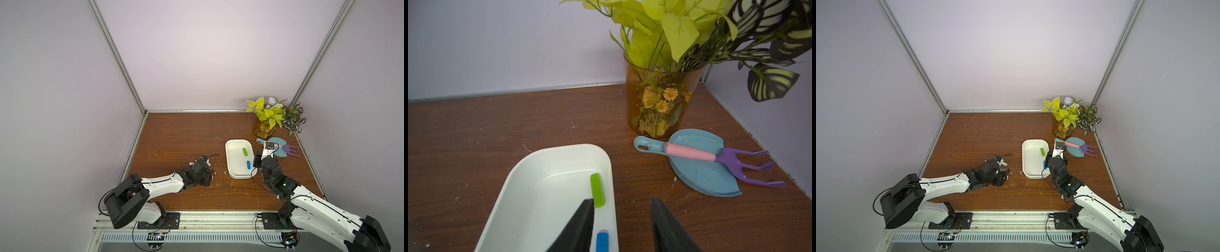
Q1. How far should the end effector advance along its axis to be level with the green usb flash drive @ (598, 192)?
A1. 0.121 m

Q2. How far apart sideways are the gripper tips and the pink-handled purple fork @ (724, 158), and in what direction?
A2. 0.223 m to the right

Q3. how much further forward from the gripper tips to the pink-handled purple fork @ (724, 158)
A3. 0.176 m

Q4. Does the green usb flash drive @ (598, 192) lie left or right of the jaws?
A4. Left

